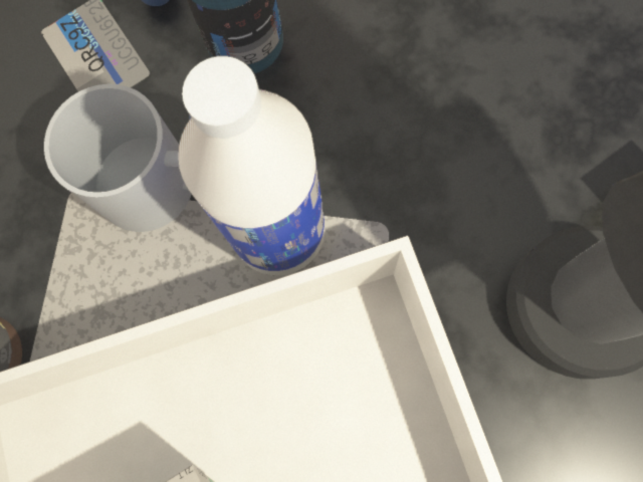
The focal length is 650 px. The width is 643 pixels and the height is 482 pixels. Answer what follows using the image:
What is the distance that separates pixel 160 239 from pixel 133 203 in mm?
60

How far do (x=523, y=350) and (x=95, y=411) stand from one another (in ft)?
0.94

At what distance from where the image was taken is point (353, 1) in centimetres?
50.5

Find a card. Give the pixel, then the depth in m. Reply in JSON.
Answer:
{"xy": [94, 48], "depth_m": 0.505}

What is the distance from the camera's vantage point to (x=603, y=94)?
1.564ft

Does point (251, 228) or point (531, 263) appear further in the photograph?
point (531, 263)

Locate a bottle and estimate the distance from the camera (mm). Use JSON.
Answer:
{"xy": [251, 167], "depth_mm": 290}

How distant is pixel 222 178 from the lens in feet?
0.96

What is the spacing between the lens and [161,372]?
17.29 inches

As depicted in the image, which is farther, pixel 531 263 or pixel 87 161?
pixel 87 161

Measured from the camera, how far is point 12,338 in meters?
0.44

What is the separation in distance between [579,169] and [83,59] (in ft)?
1.24

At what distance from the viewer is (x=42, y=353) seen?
0.45m

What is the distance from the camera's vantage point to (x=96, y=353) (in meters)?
0.38

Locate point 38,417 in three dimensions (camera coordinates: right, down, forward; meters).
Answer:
(-0.192, 0.120, 0.435)

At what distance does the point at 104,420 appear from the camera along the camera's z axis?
1.421ft

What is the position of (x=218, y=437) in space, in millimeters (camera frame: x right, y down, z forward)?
(-68, 129, 427)

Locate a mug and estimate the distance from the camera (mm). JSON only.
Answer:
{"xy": [115, 154], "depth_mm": 479}

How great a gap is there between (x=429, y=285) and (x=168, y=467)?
0.693 ft
